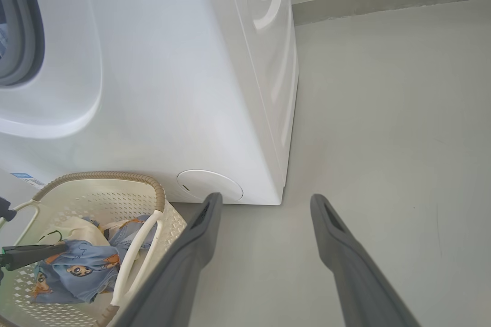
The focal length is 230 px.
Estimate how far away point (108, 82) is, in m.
0.212
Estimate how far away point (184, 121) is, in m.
0.239
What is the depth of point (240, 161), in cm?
28.2
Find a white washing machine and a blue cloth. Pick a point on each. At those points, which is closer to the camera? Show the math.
White washing machine: pixel (151, 91), depth ≈ 21.3 cm
Blue cloth: pixel (78, 271), depth ≈ 33.1 cm
Comparison: 21.3 < 33.1
Closer to the camera: white washing machine
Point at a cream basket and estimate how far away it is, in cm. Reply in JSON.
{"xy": [110, 196], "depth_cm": 40.1}
